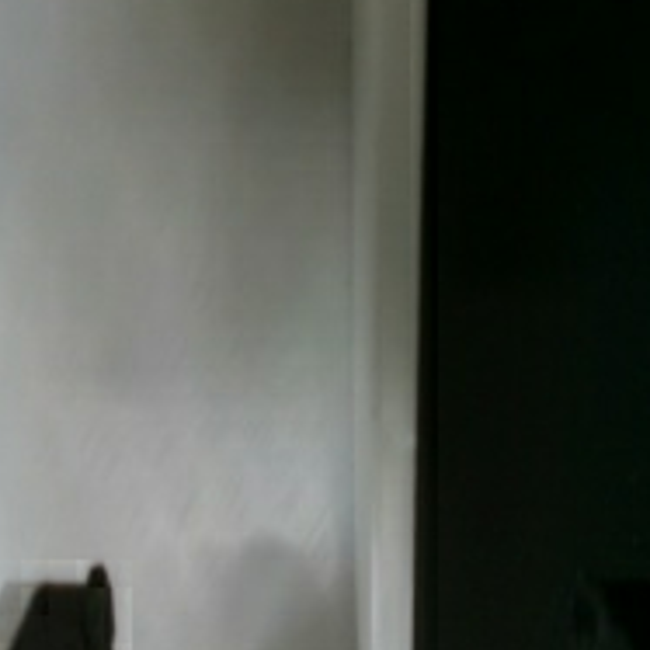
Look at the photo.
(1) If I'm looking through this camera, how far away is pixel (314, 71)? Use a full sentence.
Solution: From the viewpoint of this photo, pixel (314, 71) is 9.8 centimetres away.
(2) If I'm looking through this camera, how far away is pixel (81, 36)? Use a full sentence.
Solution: From the viewpoint of this photo, pixel (81, 36) is 9.3 centimetres away.
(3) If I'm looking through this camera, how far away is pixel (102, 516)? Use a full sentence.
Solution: From the viewpoint of this photo, pixel (102, 516) is 10.9 centimetres away.
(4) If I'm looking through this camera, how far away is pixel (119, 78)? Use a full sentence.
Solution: From the viewpoint of this photo, pixel (119, 78) is 9.5 centimetres away.
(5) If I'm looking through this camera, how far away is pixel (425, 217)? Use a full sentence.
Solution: From the viewpoint of this photo, pixel (425, 217) is 10.7 centimetres away.
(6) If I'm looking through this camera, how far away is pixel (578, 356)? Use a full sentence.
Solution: From the viewpoint of this photo, pixel (578, 356) is 11.6 centimetres away.
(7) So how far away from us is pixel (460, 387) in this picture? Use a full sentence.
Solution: The photo places pixel (460, 387) at a depth of 11.5 centimetres.
